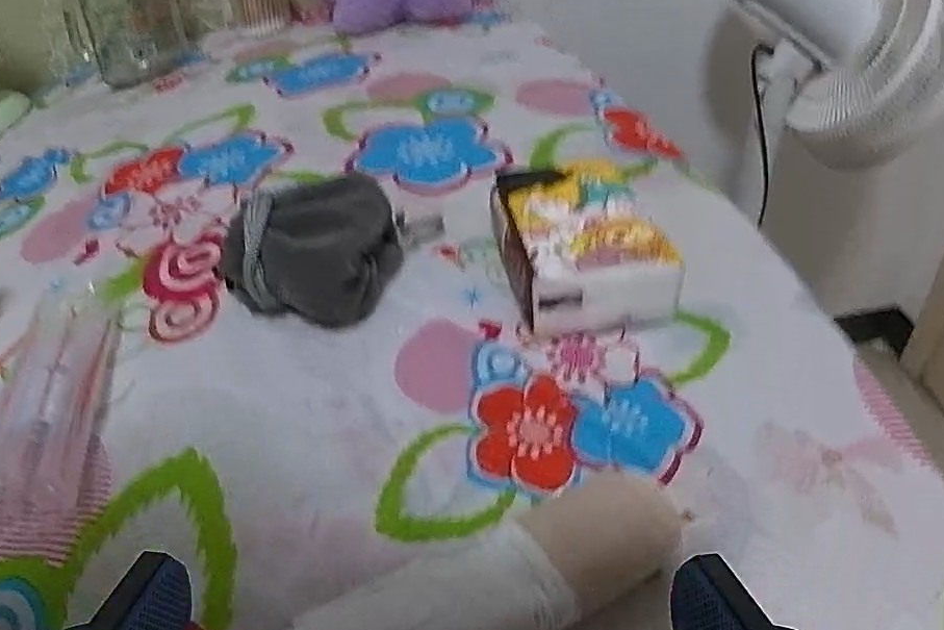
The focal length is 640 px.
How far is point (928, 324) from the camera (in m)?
0.992
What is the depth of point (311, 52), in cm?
45.7
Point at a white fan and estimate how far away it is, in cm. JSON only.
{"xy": [876, 49], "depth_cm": 44.6}
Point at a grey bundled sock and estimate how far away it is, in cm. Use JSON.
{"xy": [315, 251], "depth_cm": 19.9}
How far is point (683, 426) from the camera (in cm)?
17.5
